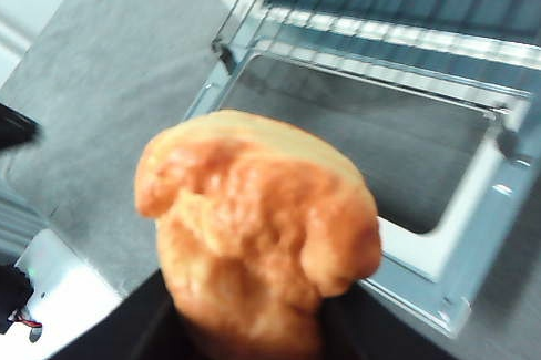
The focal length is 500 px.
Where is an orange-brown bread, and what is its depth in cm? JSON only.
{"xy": [254, 254], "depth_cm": 8.4}
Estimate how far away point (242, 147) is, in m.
0.09
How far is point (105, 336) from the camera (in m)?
0.08
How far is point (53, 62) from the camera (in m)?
0.76
